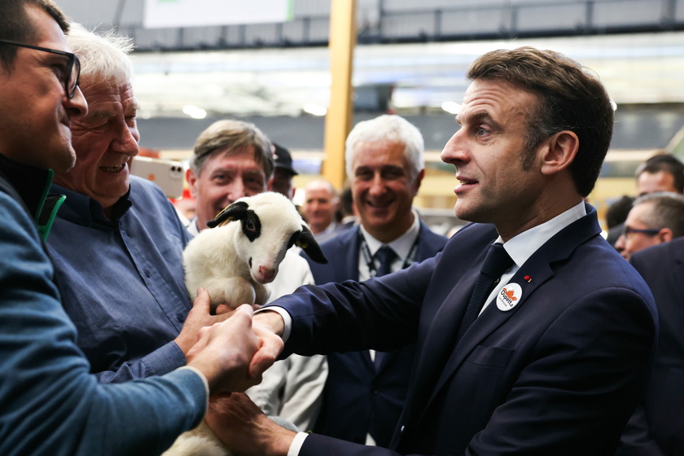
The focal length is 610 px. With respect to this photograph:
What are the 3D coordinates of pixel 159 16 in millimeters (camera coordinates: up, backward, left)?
(1758, -5078, 1521)

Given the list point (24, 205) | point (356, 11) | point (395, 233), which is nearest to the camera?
point (24, 205)

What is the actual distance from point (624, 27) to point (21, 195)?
6443 millimetres

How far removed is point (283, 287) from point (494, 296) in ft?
3.47

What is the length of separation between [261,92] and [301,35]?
1094 millimetres

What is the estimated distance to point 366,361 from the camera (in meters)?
2.90

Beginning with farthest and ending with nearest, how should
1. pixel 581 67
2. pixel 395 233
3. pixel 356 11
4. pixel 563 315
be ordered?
pixel 356 11 > pixel 395 233 > pixel 581 67 > pixel 563 315

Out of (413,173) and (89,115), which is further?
(413,173)

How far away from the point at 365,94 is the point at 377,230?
3.54m

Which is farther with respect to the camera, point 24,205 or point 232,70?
point 232,70

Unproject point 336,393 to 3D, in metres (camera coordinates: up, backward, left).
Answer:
(-0.77, -2.85, 0.02)

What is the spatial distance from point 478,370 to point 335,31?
4.71m

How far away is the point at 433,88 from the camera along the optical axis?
668 centimetres

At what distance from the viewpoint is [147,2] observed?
5.16 m

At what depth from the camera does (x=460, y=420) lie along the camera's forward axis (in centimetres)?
178

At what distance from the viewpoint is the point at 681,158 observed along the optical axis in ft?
20.7

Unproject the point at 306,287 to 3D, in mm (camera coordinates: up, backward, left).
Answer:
(-206, -2125, 123)

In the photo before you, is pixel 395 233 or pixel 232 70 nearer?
pixel 395 233

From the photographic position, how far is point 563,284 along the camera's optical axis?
177cm

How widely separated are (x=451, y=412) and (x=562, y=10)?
5.71 meters

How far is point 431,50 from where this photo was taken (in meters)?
6.73

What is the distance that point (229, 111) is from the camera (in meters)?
7.16

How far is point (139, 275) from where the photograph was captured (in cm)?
189
